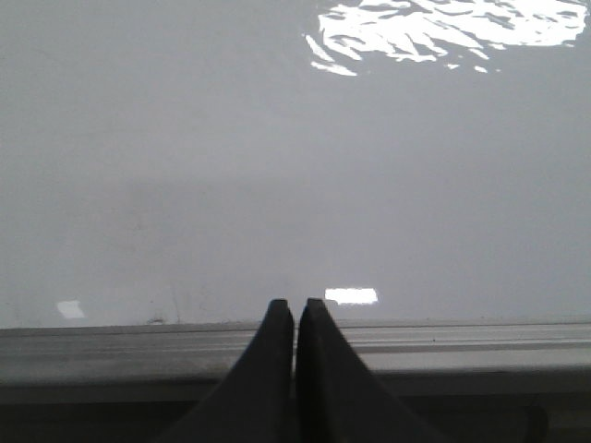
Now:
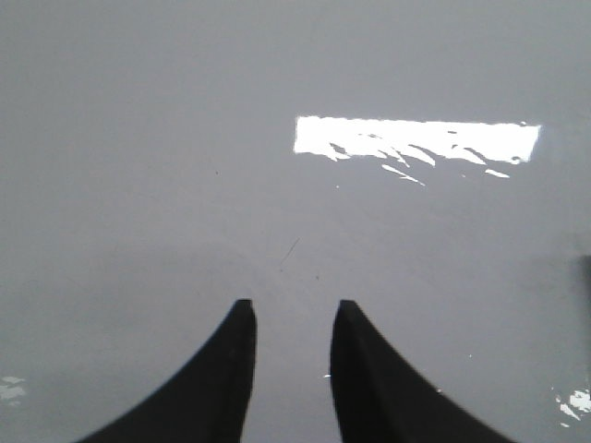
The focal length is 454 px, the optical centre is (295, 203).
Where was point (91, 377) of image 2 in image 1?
[91, 165]
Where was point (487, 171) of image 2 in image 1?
out of view
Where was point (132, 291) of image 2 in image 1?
[127, 61]
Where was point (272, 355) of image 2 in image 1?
[312, 127]
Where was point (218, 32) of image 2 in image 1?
out of view
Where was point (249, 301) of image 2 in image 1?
on the gripper
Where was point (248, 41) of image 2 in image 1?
out of view
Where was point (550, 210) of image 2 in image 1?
out of view
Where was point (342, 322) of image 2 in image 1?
on the gripper
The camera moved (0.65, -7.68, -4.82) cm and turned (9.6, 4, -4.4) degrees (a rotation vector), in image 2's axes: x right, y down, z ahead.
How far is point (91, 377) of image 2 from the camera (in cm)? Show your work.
In image 1: (91, 165)
Lens distortion: small
With the camera's turn undone = (91, 165) rotated by (-9.6, -4, 4.4) degrees = (53, 224)
Disparity in y = 224 - 377 = -153 px
Pixels from centre = 224 - 203 = 21 px
Depth = (focal length * move down - pixels from centre * move ahead) / disparity = (454 * (-7.68) - 21 * (-4.82)) / (-153) = (-3486.72 - (-101.22)) / (-153) = -3385.5 / (-153) = 22.1 cm
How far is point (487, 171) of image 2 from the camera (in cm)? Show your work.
In image 1: out of view, so can't triangulate
Depth: about 26.3 cm
